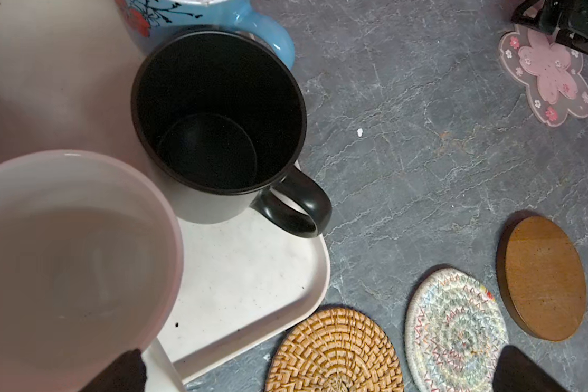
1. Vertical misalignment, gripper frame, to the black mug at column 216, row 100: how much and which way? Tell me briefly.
Roughly 15 millimetres up.
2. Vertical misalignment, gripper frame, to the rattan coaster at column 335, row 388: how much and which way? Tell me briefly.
Roughly 156 millimetres down.
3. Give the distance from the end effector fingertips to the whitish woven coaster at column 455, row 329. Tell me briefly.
247 millimetres.
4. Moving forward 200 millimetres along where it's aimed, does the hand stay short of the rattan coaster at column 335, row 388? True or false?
False.
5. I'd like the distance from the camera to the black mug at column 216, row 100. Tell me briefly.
Around 246 millimetres.
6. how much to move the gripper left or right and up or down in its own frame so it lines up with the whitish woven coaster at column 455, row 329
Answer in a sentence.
Move the gripper 116 millimetres right and 161 millimetres down.
